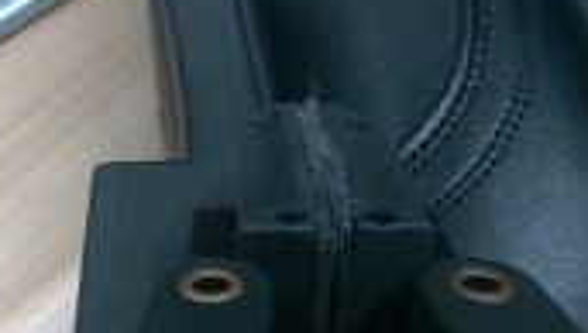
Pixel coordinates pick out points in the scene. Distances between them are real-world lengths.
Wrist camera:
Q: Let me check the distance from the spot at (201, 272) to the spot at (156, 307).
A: 7 mm
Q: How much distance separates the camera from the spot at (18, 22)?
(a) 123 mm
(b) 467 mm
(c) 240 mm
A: c
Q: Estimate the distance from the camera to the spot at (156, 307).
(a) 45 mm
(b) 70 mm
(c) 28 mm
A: b
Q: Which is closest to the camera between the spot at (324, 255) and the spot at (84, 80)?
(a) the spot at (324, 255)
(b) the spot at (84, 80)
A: a
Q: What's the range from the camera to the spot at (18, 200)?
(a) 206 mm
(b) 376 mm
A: a
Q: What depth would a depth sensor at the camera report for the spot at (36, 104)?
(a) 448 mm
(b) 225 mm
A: b
